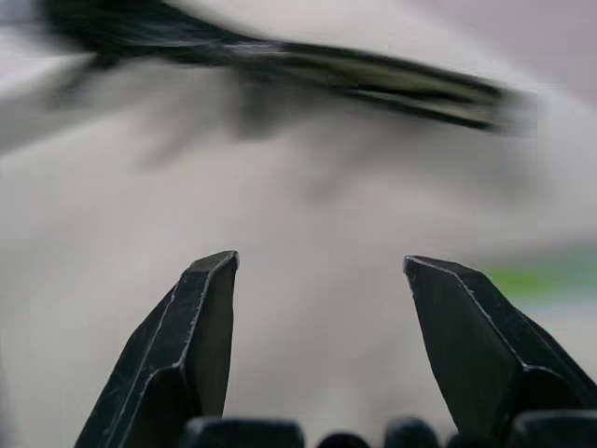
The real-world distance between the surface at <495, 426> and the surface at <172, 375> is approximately 6 cm.
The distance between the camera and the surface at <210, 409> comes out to 7 cm.
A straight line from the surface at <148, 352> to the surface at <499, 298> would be 6 cm long.
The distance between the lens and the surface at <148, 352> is 6 cm.
